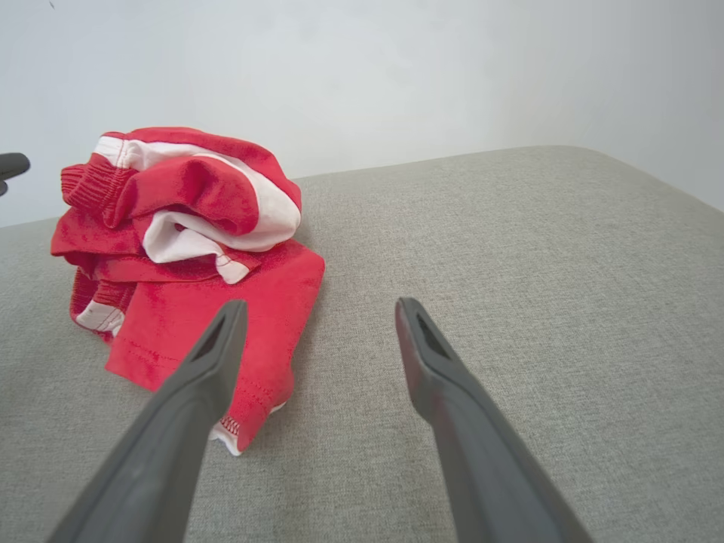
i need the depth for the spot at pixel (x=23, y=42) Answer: 0.506 m
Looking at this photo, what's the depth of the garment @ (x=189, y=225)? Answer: 0.206 m
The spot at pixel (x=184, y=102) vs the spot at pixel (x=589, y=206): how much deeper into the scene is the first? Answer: 0.250 m
